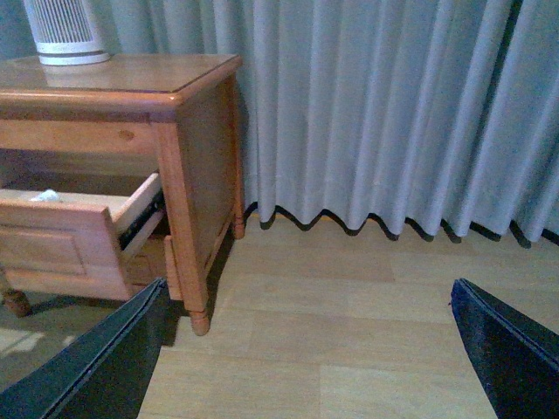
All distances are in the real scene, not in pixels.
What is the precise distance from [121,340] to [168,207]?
50.0cm

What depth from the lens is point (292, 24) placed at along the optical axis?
0.804 meters

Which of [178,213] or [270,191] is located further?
[270,191]

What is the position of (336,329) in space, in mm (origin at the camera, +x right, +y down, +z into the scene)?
(124, 253, 757)

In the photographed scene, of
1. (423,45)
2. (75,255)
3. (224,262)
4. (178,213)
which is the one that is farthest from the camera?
(224,262)

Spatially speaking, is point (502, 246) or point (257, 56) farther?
point (502, 246)

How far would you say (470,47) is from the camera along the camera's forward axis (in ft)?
2.546

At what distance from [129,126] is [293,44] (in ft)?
1.649

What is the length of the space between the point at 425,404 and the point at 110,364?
0.688 meters

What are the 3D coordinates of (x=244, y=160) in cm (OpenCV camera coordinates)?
(-10.2, -15.3, 99.8)

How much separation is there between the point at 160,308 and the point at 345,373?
0.658 meters

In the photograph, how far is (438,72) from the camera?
78.5 centimetres

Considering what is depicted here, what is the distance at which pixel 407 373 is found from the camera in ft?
2.184

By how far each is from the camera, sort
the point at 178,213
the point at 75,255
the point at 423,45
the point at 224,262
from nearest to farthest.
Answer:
the point at 75,255 → the point at 178,213 → the point at 423,45 → the point at 224,262

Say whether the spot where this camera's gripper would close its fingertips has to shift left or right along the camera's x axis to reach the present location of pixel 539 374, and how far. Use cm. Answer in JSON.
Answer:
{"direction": "right", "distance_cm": 4.6}

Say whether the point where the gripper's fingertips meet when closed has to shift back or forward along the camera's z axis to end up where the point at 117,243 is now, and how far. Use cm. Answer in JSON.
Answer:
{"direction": "forward", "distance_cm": 33.0}

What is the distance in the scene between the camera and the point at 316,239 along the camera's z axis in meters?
1.038

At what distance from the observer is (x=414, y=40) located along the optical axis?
30.92 inches

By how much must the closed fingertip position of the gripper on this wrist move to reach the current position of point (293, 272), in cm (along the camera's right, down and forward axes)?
(2.9, 13.3, 81.5)

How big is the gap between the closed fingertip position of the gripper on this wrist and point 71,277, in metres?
0.453

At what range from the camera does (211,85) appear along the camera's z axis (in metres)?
0.583

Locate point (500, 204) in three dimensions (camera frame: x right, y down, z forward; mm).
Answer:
(619, -25, 970)

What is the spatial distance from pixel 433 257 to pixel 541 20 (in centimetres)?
59.7

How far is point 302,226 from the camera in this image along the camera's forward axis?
1096mm

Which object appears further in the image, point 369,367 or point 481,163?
point 481,163

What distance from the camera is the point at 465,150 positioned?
2.973ft

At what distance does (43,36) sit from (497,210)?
3.807ft
